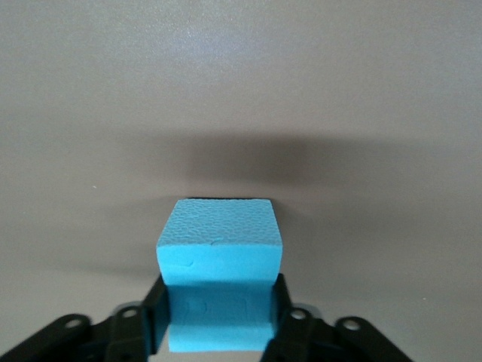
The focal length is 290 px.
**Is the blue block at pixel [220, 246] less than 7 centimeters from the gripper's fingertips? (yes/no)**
yes

